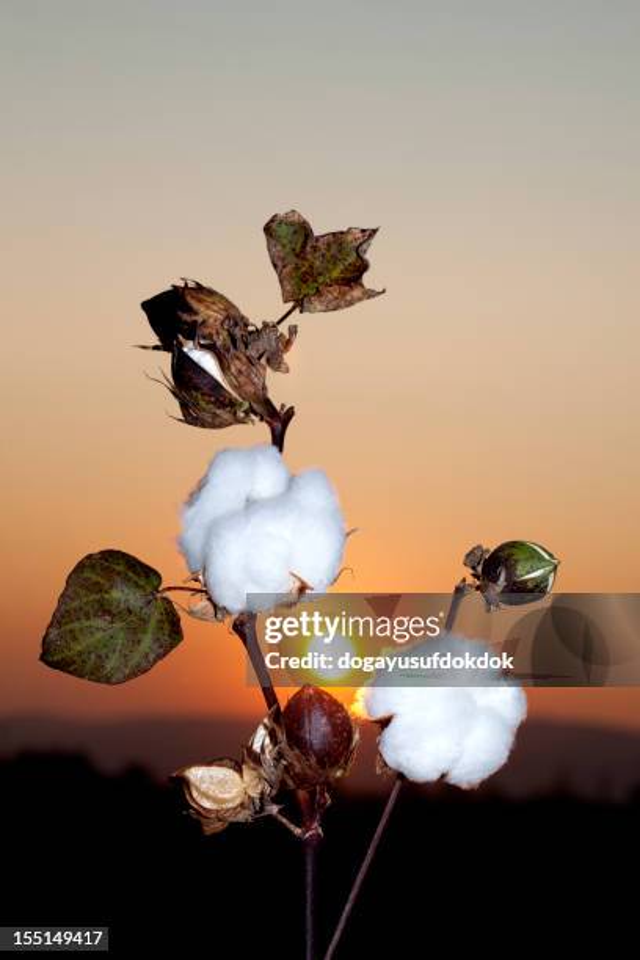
Jaw opening for the dried brown sepal near (228, 350) (cm)? Answer in JSON. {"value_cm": 5.1}
How much is the width of the fluffy white cotton fiber near (261, 529) (cm)? Answer in JSON. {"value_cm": 6.8}
Between the cotton plant near (273, 568) and the white cotton boll near (447, 720), how far is it (cm)? Answer in JSON. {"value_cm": 10.6}
What gripper opening do I need for the white cotton boll near (447, 720) (cm)? Answer in JSON. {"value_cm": 6.7}
